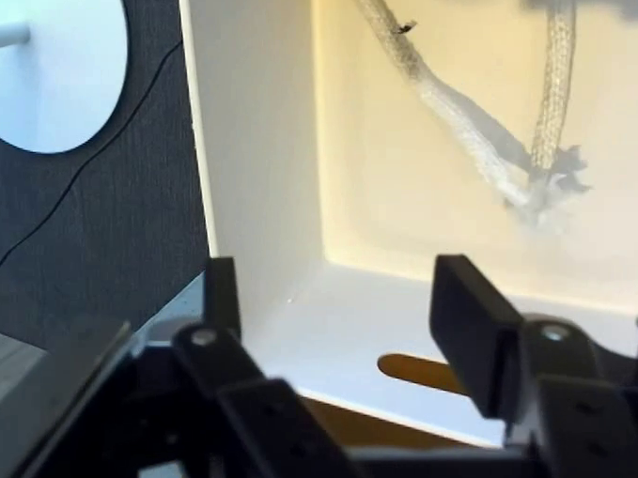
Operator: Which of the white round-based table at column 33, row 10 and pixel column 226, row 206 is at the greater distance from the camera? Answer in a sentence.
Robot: For the white round-based table at column 33, row 10 versus pixel column 226, row 206, the deeper object is the white round-based table at column 33, row 10.
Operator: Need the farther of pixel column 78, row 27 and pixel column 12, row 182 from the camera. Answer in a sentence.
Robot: Depth comparison of pixel column 78, row 27 and pixel column 12, row 182: the farther is pixel column 12, row 182.
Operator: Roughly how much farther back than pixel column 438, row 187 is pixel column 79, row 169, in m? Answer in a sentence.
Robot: Taking pixel column 438, row 187 as the reference, pixel column 79, row 169 is farther away by 1.067 m.
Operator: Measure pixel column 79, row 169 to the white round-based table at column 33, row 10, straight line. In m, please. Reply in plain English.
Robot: Straight-line distance, pixel column 79, row 169 to the white round-based table at column 33, row 10: 0.376 m.
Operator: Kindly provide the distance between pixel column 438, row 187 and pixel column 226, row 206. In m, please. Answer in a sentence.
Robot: The vector from pixel column 438, row 187 to pixel column 226, row 206 has a length of 0.174 m.
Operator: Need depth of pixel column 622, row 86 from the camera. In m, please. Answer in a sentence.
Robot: The distance between the lens and pixel column 622, row 86 is 0.461 m.
